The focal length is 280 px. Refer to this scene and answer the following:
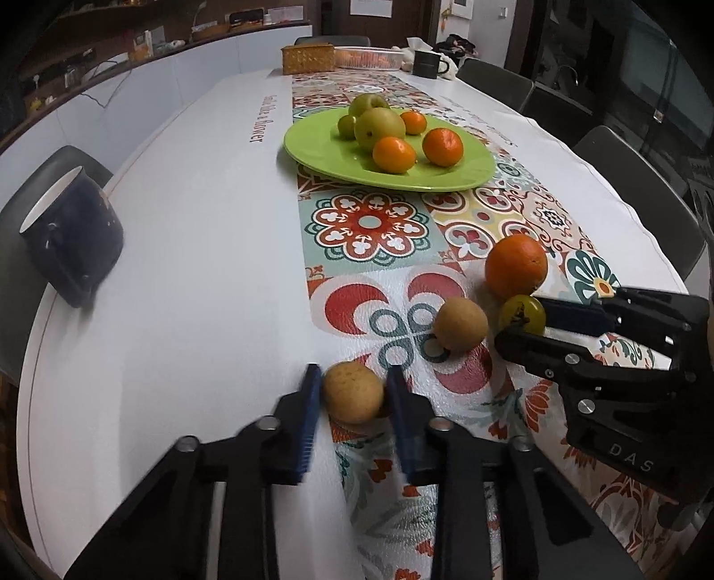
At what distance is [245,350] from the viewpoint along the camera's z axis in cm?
13.5

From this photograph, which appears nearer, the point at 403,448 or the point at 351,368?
the point at 403,448

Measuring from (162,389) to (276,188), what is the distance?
17.8 cm

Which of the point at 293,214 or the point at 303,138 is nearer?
the point at 293,214

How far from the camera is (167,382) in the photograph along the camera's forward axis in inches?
4.75

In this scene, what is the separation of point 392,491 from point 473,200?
0.751 feet

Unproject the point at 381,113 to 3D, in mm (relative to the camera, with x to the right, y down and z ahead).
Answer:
(26, -176, 209)

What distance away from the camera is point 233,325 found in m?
0.14

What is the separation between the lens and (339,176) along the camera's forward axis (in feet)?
0.62

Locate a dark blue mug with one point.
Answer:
(72, 243)

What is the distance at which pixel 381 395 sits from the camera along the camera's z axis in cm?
10.8

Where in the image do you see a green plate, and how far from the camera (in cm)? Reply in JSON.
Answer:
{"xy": [321, 150], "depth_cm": 23.6}

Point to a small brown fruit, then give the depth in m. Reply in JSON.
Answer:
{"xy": [353, 398], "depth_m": 0.102}

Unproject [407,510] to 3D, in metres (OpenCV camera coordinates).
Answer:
(0.023, 0.091, 0.094)

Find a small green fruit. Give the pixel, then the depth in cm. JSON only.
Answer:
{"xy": [522, 313], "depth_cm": 12.2}

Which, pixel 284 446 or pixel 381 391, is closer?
pixel 284 446

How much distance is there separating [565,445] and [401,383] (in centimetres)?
11.2

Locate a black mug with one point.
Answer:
[427,64]

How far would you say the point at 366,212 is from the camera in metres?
0.20

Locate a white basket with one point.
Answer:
[367,57]

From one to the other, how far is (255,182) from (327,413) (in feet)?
0.67

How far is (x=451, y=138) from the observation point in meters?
0.21

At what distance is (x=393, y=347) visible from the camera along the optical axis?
139 mm
